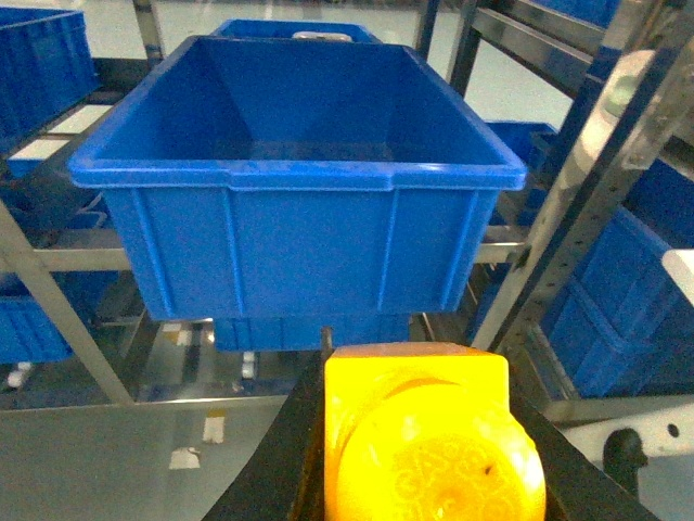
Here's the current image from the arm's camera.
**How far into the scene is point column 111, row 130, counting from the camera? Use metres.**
0.382 m from the camera.

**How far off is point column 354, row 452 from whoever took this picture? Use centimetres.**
6.4 cm from the camera.

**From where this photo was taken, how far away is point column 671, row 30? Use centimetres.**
Maybe 44.0 cm.

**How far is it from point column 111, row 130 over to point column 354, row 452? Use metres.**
That's roughly 0.410 m.

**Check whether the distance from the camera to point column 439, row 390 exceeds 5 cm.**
Yes

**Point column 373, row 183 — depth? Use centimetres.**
Approximately 33.7 cm.

